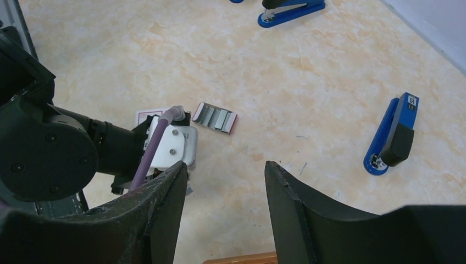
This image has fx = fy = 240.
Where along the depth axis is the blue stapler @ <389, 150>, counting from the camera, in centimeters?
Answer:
It's 33.5 cm away.
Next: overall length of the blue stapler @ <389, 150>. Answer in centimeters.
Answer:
Estimated 14.8 cm.
